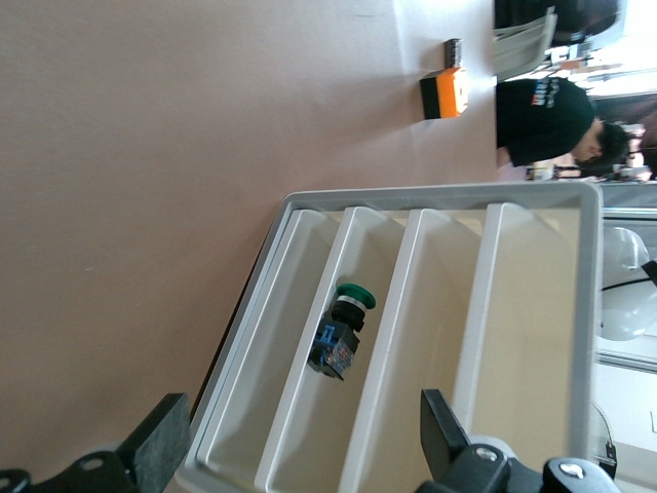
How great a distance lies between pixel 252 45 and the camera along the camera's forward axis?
0.375 metres

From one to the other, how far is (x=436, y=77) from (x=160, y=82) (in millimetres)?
564

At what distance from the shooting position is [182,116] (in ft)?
1.040

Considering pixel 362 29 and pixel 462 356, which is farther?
pixel 362 29

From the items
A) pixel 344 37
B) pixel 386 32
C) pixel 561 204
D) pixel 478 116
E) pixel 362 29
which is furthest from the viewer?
pixel 478 116

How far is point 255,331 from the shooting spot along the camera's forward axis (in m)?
0.367

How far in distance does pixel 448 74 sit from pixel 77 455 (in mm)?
741

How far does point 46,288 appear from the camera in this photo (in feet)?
0.798

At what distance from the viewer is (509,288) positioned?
0.293 meters

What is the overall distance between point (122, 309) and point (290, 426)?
155mm

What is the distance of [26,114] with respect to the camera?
0.229 meters

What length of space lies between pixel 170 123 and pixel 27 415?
21.9cm

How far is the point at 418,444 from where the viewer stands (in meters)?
0.279

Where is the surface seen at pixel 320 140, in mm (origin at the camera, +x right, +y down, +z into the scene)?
(-13, -134, 483)

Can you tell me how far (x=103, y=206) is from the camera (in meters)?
0.269

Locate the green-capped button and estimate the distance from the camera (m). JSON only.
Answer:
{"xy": [343, 332], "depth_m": 0.330}

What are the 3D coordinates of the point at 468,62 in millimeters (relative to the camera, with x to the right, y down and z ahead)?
(353, -486, 1018)

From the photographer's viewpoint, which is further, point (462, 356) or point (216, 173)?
point (216, 173)
